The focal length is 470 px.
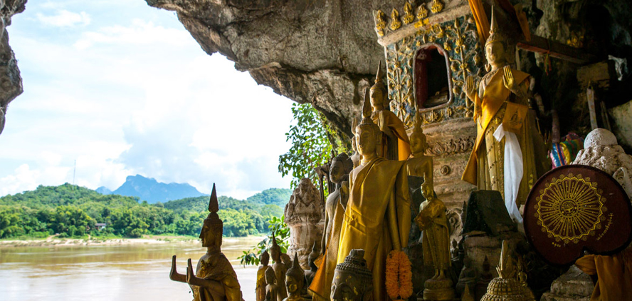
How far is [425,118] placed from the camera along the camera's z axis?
7508mm

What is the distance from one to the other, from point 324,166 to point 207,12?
6.42 m

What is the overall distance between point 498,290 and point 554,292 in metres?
1.05

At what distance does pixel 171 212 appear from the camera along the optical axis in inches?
867

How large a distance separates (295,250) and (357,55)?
608 centimetres

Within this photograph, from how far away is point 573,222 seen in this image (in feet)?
10.3

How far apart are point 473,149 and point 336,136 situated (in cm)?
621

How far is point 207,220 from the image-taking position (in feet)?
13.8

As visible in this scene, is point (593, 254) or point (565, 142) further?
point (565, 142)

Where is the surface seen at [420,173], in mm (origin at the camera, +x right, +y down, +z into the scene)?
(1132, 251, 5109)

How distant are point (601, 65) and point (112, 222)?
19.8 m

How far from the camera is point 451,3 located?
743 centimetres

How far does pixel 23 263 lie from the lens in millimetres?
17766

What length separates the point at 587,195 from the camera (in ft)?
10.2

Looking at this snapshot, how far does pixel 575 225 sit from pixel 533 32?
7799 mm

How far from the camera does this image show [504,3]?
23.1 ft

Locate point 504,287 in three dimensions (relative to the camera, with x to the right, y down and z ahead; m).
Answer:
(0.98, 0.71, 2.44)

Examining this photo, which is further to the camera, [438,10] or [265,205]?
[265,205]

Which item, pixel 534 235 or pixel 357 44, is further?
pixel 357 44

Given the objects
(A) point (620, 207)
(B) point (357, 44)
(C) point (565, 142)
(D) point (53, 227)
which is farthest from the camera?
(D) point (53, 227)

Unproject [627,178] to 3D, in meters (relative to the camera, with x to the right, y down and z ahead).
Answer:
(2.19, 0.20, 3.31)

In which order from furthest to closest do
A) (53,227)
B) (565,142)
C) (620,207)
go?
(53,227) → (565,142) → (620,207)

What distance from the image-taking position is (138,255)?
19.4 m
